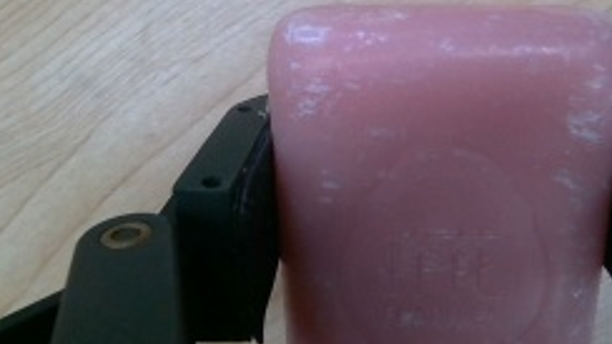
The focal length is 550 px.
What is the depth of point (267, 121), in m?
0.09
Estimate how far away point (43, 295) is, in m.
0.14
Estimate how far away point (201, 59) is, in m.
0.13
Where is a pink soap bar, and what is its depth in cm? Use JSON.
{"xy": [447, 106], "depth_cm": 7.8}
